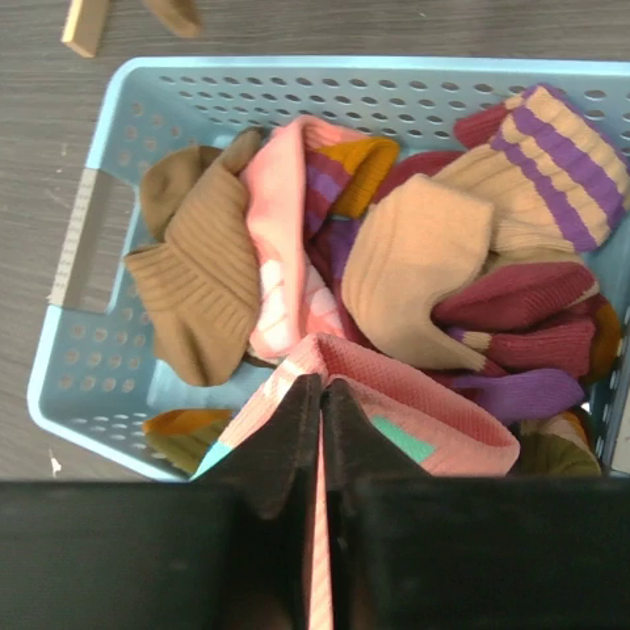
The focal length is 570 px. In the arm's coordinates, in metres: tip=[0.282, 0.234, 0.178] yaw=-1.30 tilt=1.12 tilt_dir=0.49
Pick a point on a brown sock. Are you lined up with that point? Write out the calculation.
Brown sock: at (196, 274)
Going straight down, the gripper lands at: (457, 413)
Offset right in the image ≈ -0.127 m
Offset up in the image ≈ 0.076 m
Image right, in the arm's axes = (cos(yaw), sin(yaw)) = (cos(-1.30), sin(-1.30)) = (0.267, -0.964)
Image up, in the arm's axes = (-sin(yaw), cos(yaw)) = (0.964, 0.267)
Move = offset right × image right + offset up × image up = -0.127 × (0.267, -0.964) + 0.076 × (0.964, 0.267) = (0.039, 0.143) m
Goal = tip + move = (0.282, 0.234) + (0.039, 0.143) = (0.321, 0.377) m
Length of the move = √(0.039² + 0.143²) = 0.148 m
Lined up (within 0.02 m)? 0.148 ≥ 0.02, so no
